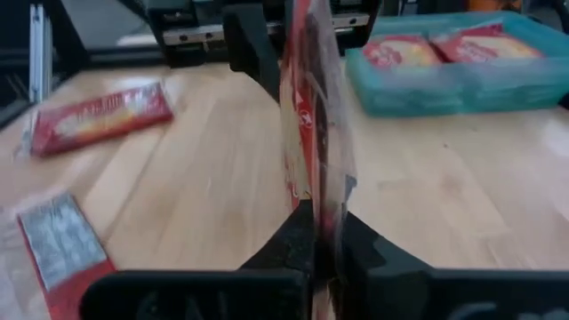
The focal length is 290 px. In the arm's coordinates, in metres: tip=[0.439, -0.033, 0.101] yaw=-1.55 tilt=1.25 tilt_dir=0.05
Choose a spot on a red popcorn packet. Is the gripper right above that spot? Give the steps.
Red popcorn packet: pixel (69, 127)
Going straight down, the gripper lands at: (313, 210)
Error right in the picture: about -0.284 m
Error up in the picture: about 0.223 m
Picture right, in the arm's axes = (cos(yaw), sin(yaw)) = (cos(-1.55), sin(-1.55)) = (0.021, -1.000)
Picture up, in the arm's axes = (-sin(yaw), cos(yaw)) = (1.000, 0.021)
Move = error right * picture right + error up * picture up = -0.284 * (0.021, -1.000) + 0.223 * (1.000, 0.021) = (0.217, 0.289) m
Target = tip + move = (0.439, -0.033) + (0.217, 0.289) = (0.656, 0.256) m
Length of the move = sqrt(0.217^2 + 0.289^2) = 0.361 m
Lined up (within 0.02 m)? 0.361 >= 0.02, so no
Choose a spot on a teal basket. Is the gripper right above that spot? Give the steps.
Teal basket: pixel (500, 84)
Going straight down, the gripper lands at: (313, 210)
Error right in the picture: about 0.217 m
Error up in the picture: about 0.218 m
Picture right, in the arm's axes = (cos(yaw), sin(yaw)) = (cos(-1.55), sin(-1.55)) = (0.021, -1.000)
Picture up, in the arm's axes = (-sin(yaw), cos(yaw)) = (1.000, 0.021)
Move = error right * picture right + error up * picture up = 0.217 * (0.021, -1.000) + 0.218 * (1.000, 0.021) = (0.223, -0.212) m
Target = tip + move = (0.439, -0.033) + (0.223, -0.212) = (0.662, -0.245) m
Length of the move = sqrt(0.223^2 + (-0.212)^2) = 0.308 m
Lined up (within 0.02 m)? 0.308 >= 0.02, so no
